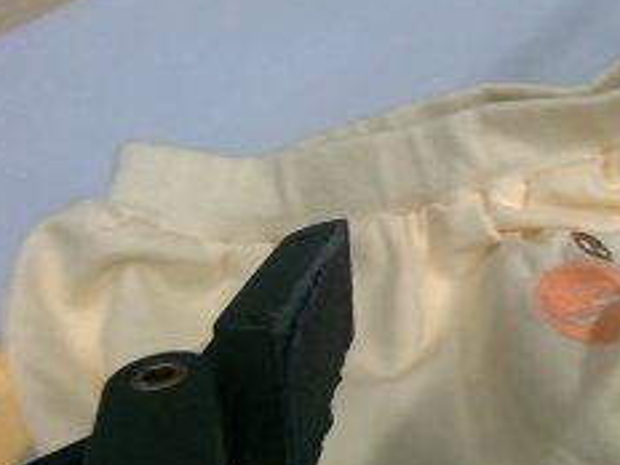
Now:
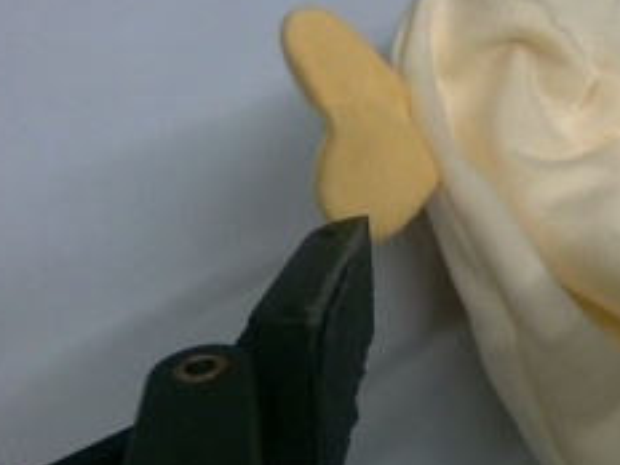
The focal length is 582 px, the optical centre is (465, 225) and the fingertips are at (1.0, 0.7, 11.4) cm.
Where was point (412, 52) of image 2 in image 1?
[10, 318]
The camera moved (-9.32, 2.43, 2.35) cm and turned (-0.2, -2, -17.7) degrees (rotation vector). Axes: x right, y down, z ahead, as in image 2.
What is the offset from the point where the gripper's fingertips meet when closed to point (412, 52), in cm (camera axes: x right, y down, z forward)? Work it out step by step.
Same point in image 1: (10, 318)
Lens distortion: small
Corrected for the turn = (10, 318) rotated by (0.2, 2, 17.7) degrees = (36, 178)
Disparity in x = 36 - 412 = -376 px
Pixels from centre = 36 - 465 = -429 px
Depth = (focal length * move right - pixels from centre * move ahead) / disparity = (582 * (-9.32) - (-429) * 2.35) / (-376) = (-5424.24 - (-1008.15)) / (-376) = -4416.09 / (-376) = 11.7 cm
Right of the camera = (x - centre x) * depth / focal length = (412 - 465) * 11.7 / 582 = -1.1 cm
Down from the camera = (y - centre y) * depth / focal length = (52 - 225) * 11.7 / 582 = -3.5 cm
Offset = (right, down, depth) - fingertips = (-1.1, -3.5, 11.7) - (1.0, 0.7, 11.4) = (-2.1, -4.2, 0.3) cm
Between the fingers? no
